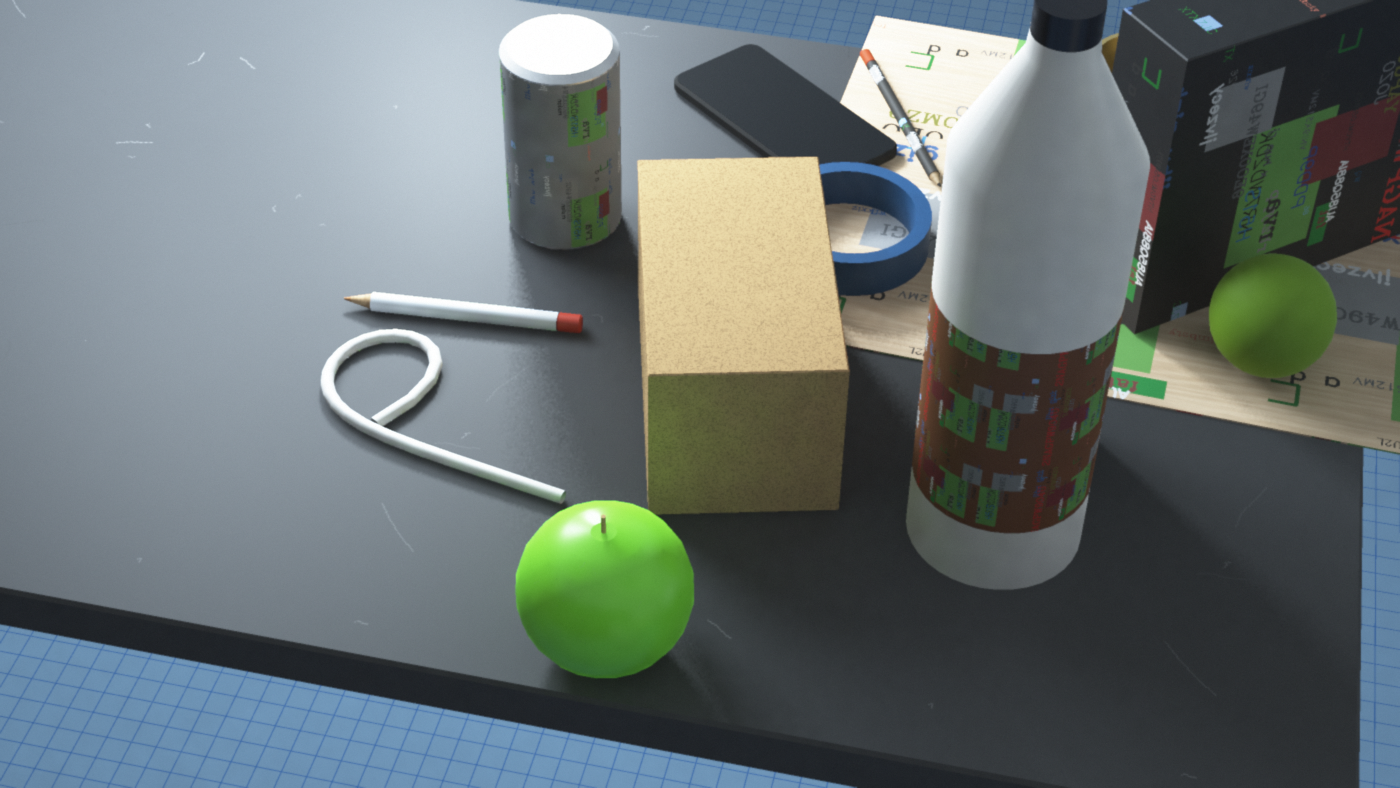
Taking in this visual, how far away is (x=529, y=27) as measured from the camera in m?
1.232

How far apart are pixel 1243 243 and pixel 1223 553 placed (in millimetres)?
204

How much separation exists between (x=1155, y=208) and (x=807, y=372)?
0.236 m

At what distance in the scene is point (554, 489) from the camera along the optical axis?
3.709 feet

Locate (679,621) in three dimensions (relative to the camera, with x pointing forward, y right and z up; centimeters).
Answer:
(102.0, -0.9, -10.4)

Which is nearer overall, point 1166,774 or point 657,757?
point 1166,774

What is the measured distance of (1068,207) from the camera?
935 millimetres

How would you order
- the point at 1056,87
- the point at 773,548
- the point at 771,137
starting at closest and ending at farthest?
the point at 1056,87 → the point at 773,548 → the point at 771,137

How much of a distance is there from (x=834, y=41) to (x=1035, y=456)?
7.102 feet

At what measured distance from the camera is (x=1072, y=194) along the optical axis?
933 mm

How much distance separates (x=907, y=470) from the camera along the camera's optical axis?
115.4cm

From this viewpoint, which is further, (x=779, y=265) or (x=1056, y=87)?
(x=779, y=265)

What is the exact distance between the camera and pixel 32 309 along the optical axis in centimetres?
123.8

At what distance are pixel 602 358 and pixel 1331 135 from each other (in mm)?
414

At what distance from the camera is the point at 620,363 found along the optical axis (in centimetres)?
121.2

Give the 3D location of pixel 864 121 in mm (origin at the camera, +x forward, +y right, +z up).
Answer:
(1363, 101, 167)

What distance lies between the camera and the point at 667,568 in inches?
39.86
